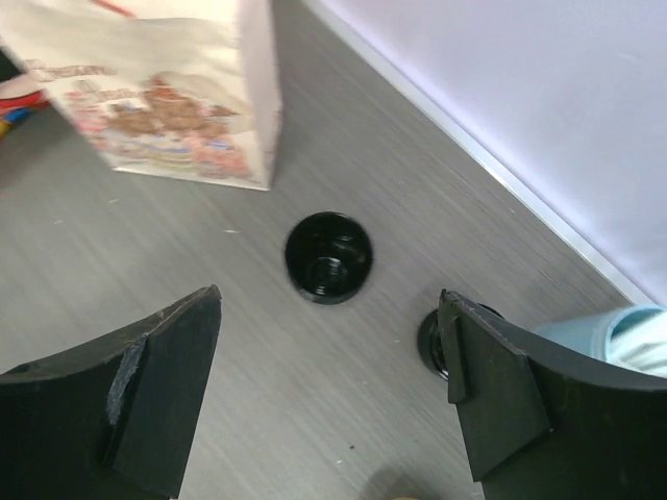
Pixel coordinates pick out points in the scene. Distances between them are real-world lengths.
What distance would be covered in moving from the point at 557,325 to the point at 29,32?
0.602 meters

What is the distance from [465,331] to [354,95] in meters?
0.549

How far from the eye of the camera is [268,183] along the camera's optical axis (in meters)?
0.540

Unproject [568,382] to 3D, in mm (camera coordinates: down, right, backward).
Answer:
(22, 39, -67)

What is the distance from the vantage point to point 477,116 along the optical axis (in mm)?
586

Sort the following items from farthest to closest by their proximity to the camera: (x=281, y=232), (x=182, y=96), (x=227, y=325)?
(x=281, y=232) → (x=227, y=325) → (x=182, y=96)

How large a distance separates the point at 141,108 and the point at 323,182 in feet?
0.789

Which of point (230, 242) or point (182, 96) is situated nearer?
point (182, 96)

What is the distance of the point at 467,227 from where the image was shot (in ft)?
1.820

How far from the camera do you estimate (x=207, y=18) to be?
11.71 inches

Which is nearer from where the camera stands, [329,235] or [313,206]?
[329,235]

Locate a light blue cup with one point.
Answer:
[613,329]

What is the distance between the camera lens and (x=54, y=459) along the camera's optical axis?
0.212 ft

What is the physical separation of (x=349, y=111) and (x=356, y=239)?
0.257m

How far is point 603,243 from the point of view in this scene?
55.9 centimetres

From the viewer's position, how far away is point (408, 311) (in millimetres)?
516

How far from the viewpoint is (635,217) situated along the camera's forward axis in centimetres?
49.4

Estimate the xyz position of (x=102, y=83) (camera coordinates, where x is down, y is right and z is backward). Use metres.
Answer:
(-0.157, -0.220, -0.382)
